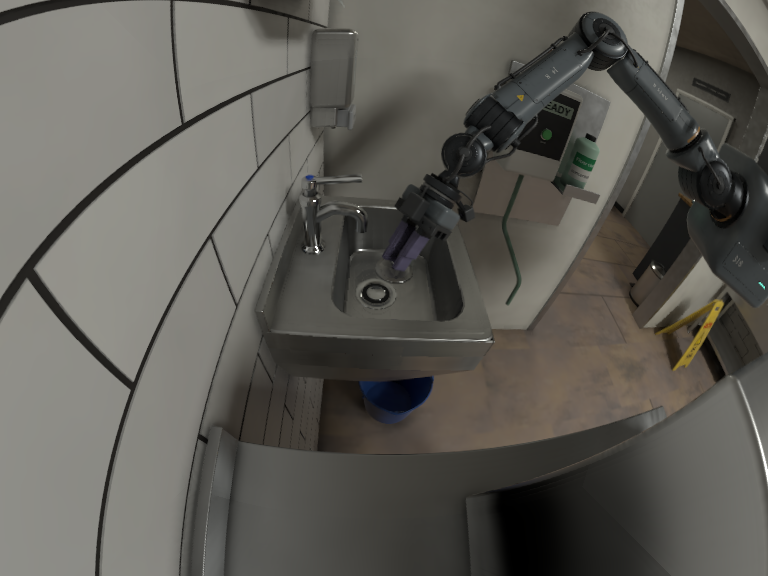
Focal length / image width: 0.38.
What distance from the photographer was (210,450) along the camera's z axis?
0.215 meters

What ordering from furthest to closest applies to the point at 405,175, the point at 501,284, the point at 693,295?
the point at 693,295
the point at 501,284
the point at 405,175

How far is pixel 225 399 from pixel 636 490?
0.353 meters

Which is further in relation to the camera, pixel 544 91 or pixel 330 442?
pixel 330 442

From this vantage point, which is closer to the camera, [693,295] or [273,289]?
[273,289]

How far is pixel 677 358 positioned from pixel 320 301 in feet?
9.006

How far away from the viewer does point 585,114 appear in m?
0.690

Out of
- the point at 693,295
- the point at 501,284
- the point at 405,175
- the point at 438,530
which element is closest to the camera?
the point at 438,530

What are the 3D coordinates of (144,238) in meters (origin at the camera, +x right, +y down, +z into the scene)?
(-0.156, -0.032, 0.145)

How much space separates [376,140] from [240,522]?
93.5 centimetres

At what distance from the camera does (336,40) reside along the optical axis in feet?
1.446

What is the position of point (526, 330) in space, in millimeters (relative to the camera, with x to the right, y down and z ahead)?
(837, 250, 1574)

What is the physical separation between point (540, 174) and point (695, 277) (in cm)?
188.5

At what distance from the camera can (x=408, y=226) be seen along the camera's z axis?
0.481 m

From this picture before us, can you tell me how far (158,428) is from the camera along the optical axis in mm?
152

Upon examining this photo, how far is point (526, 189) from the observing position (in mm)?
923

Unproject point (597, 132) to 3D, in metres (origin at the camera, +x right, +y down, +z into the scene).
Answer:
(0.741, -0.539, 0.728)

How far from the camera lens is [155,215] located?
0.154 meters

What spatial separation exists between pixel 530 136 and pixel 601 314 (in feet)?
5.575

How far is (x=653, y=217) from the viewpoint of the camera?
2.552m

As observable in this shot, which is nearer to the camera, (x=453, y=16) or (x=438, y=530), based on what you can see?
(x=438, y=530)

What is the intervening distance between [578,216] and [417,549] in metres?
1.240

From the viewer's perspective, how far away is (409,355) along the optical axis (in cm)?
45.5
